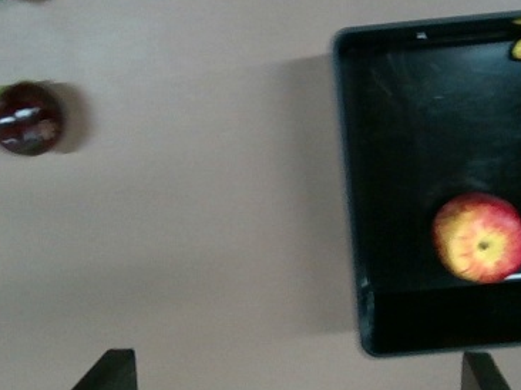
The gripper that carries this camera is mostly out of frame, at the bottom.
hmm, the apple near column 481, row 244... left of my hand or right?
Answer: Right
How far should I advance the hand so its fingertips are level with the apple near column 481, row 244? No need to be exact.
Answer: 26 centimeters
